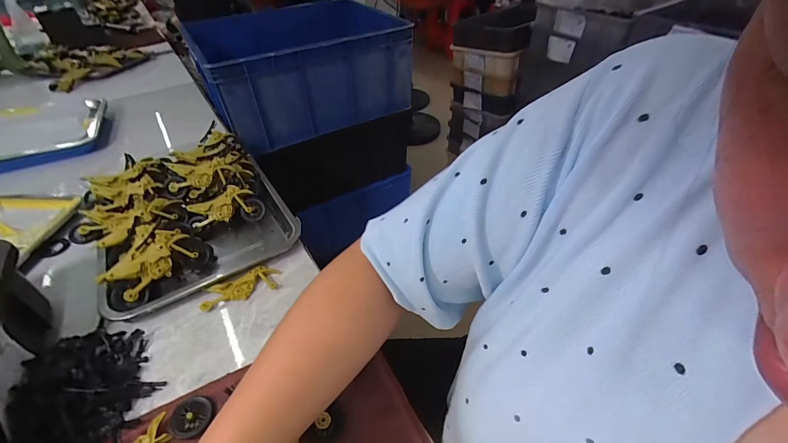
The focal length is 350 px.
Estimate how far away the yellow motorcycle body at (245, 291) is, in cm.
45.9
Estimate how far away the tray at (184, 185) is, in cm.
54.8
